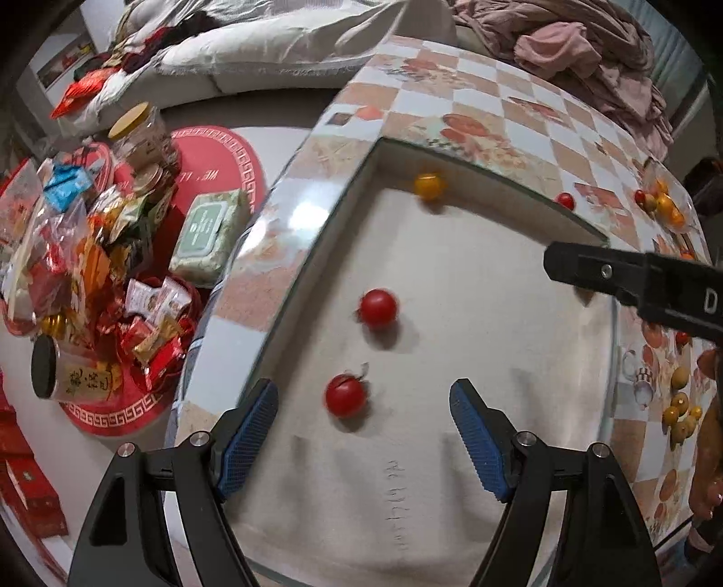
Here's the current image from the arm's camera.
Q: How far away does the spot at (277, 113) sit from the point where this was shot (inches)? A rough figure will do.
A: 40 in
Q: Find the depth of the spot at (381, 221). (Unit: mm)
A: 192 mm
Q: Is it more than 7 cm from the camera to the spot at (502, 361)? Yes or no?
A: yes
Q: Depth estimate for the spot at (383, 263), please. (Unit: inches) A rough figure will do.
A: 7 in
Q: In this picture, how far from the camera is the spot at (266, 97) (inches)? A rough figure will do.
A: 42 in
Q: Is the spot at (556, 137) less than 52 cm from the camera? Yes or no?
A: yes
